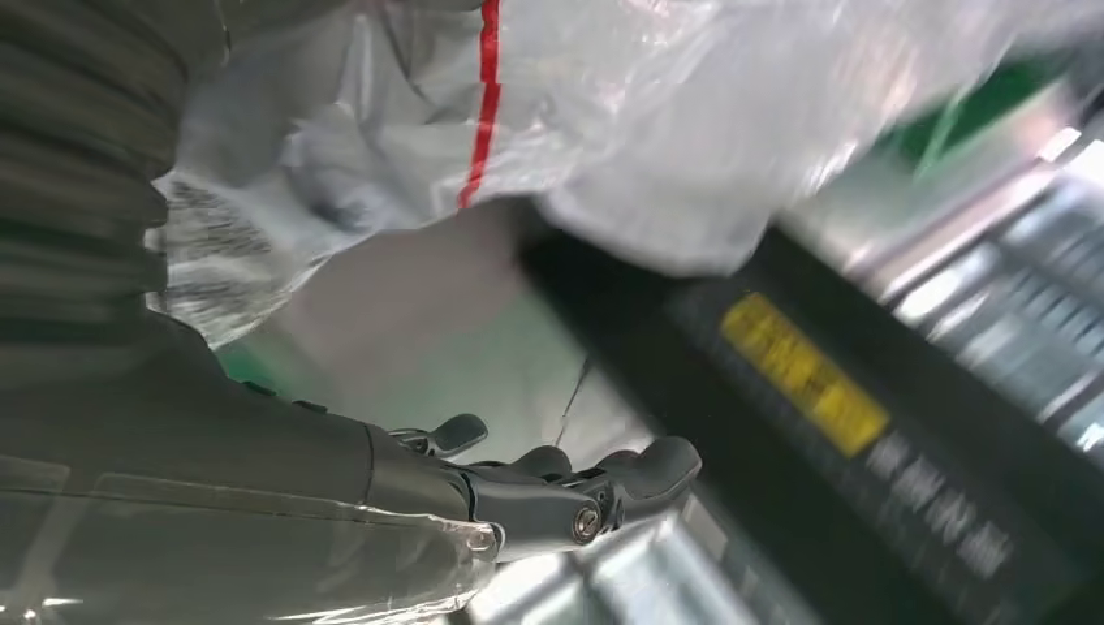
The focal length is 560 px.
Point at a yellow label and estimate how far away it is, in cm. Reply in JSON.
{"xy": [760, 332], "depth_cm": 29.1}
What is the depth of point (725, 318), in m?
0.30
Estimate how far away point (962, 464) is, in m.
0.23
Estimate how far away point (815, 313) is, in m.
0.29
